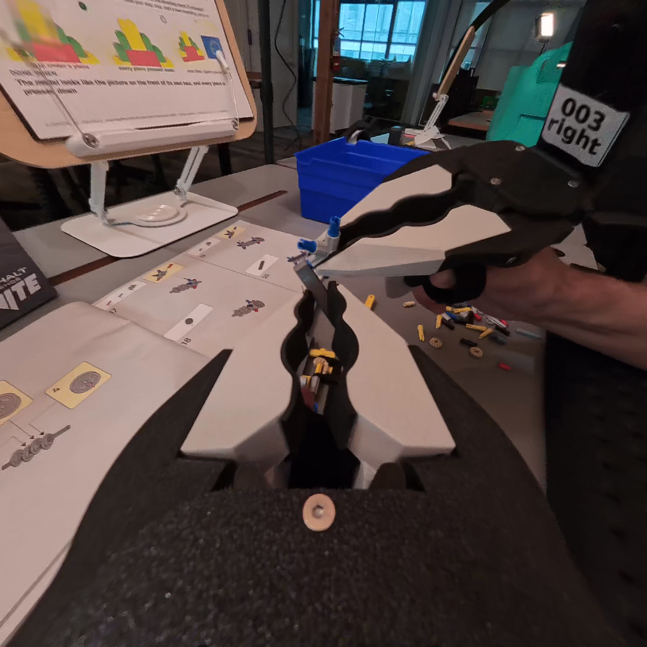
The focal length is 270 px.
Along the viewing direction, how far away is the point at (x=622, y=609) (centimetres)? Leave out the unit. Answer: 13.5
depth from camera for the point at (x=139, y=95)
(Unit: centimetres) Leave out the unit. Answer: 30.6
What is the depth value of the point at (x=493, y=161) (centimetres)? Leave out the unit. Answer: 16.3
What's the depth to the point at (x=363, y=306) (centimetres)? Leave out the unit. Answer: 11.8
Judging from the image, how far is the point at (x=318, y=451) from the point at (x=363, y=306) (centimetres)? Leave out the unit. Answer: 12.3
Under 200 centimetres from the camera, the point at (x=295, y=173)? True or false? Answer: true
